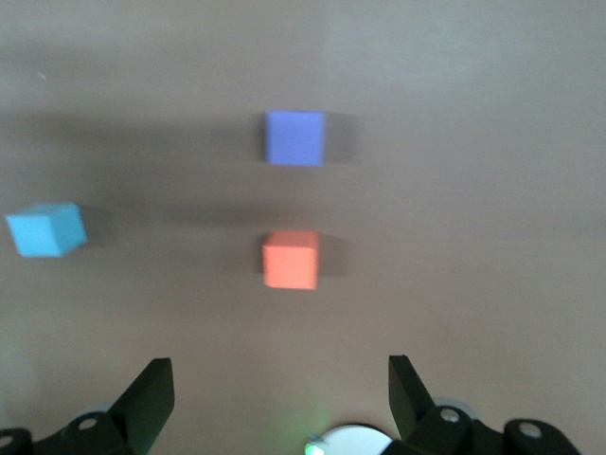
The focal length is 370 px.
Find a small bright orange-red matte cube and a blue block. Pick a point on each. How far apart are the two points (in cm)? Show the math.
Small bright orange-red matte cube: pixel (289, 250), depth ≈ 48.2 cm
Blue block: pixel (44, 229), depth ≈ 49.2 cm
Offset across the image ≈ 33.3 cm
Depth offset = 49.2 − 48.2 = 1.0 cm
Total distance = √(offset across the image² + depth offset²) = √(33.3² + 1.0²) = 33.3 cm
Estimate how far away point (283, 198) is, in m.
0.518
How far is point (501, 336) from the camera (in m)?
0.569
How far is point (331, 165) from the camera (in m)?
0.495
